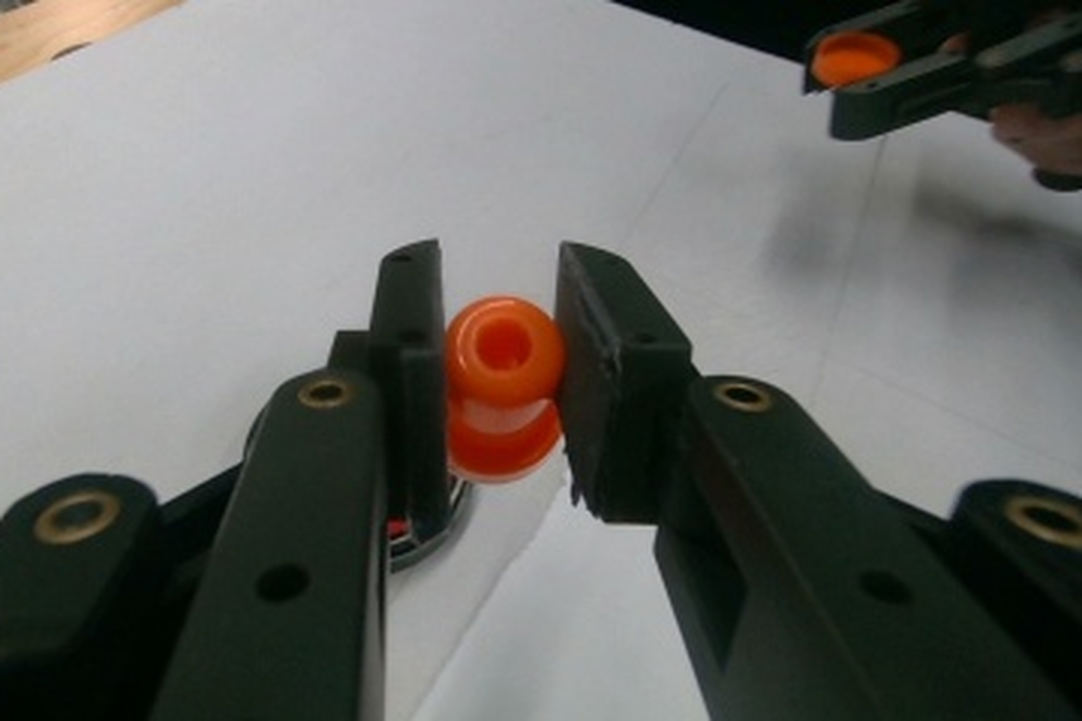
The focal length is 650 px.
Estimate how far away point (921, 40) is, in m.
0.26
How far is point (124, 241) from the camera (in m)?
0.26
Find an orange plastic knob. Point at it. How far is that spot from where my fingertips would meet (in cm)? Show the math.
Where the fingertips would meet: pixel (482, 332), depth ≈ 10.8 cm
Orange plastic knob: pixel (503, 346), depth ≈ 10.4 cm
Forward = object depth - fingertip depth = 10.4 - 10.8 = -0.4 cm
Right of the fingertips ≈ 0.3 cm
Down from the fingertips ≈ 0.2 cm
Distance = sqrt(forward^2 + right^2 + down^2) = sqrt((-0.4)^2 + 0.3^2 + 0.2^2) = 0.5 cm
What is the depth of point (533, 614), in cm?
18.2
